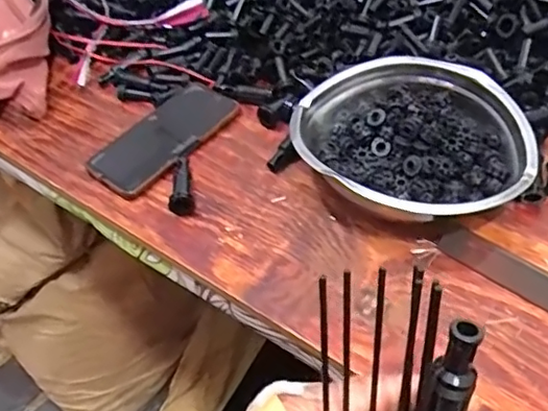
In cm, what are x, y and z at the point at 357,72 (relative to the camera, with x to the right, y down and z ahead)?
(8.6, -13.8, 62.1)

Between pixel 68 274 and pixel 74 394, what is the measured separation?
316 millimetres

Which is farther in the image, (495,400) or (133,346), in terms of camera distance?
(133,346)

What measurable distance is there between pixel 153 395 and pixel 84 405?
5.38 inches

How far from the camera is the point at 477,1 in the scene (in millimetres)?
662

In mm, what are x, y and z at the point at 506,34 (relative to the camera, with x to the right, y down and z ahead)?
(247, -181, 630)

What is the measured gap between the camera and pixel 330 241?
1.779 feet

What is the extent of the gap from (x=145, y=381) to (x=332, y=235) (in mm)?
827

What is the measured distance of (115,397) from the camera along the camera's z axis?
4.064ft

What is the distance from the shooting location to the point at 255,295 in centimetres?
52.0

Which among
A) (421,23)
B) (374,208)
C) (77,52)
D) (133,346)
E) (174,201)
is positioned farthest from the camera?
(133,346)

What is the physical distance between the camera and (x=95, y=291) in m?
1.052

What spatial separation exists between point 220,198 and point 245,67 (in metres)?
0.195

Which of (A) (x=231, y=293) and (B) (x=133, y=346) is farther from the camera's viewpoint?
(B) (x=133, y=346)

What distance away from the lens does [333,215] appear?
1.850ft

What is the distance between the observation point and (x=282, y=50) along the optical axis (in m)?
0.681

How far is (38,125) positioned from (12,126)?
41 millimetres

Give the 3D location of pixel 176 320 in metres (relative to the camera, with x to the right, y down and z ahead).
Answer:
(-0.187, 0.223, 1.179)

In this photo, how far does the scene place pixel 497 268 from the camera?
496 mm

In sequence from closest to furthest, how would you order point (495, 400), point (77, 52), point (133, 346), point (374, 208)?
point (495, 400) < point (374, 208) < point (77, 52) < point (133, 346)

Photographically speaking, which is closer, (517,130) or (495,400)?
(495,400)

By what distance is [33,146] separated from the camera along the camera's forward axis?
27.17 inches

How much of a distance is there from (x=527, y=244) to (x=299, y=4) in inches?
15.16
